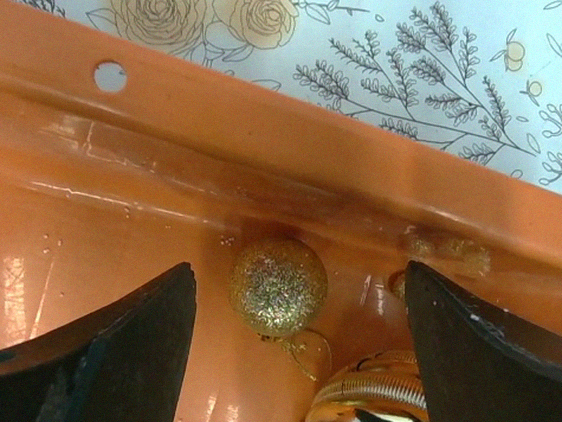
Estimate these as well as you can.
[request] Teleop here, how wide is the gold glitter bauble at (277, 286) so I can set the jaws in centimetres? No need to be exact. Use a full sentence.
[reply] The span of the gold glitter bauble at (277, 286) from edge to edge is 3 cm.
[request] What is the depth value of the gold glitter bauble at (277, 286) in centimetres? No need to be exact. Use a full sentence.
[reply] The estimated depth of the gold glitter bauble at (277, 286) from the camera is 16 cm.
